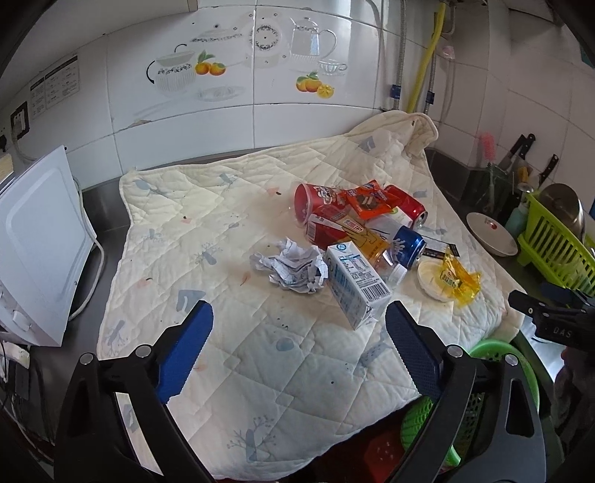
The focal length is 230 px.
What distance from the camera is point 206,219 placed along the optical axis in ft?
1.520

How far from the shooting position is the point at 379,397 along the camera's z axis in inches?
8.43

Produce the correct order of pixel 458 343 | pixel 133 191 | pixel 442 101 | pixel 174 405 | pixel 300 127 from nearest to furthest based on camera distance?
pixel 174 405, pixel 458 343, pixel 133 191, pixel 300 127, pixel 442 101

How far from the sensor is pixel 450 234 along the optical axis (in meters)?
0.459

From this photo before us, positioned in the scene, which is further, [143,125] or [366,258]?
[143,125]

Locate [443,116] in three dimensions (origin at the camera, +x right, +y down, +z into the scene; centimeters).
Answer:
(50.9, -43.8, 61.0)

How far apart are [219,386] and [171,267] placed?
224 mm

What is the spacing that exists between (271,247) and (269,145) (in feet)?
0.863

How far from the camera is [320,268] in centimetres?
28.6

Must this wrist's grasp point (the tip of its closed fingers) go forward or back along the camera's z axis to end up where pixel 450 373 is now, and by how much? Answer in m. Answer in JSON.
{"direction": "back", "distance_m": 0.074}

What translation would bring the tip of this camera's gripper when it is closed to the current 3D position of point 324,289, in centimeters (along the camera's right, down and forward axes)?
(3.8, 3.9, 21.1)

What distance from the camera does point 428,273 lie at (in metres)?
0.349

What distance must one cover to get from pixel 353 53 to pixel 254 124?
31.5 centimetres

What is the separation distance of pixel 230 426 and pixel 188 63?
1.964ft

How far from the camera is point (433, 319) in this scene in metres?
0.295

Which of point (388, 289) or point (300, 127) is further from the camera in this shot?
point (300, 127)

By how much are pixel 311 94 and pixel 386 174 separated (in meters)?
0.266

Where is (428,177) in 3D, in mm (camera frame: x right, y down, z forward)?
(354, -172, 543)

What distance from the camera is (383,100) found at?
529 millimetres

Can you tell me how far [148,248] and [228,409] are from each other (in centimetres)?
33.6

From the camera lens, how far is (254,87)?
16.21 inches

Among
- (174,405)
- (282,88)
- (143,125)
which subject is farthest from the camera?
(282,88)

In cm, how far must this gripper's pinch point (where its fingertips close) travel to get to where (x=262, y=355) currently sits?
17.0

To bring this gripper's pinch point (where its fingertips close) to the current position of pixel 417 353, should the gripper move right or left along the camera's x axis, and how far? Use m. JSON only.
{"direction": "right", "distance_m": 0.048}

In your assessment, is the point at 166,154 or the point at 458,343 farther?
the point at 166,154

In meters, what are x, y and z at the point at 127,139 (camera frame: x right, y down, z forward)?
(-0.376, -0.221, 0.360)

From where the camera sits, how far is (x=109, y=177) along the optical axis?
1.270ft
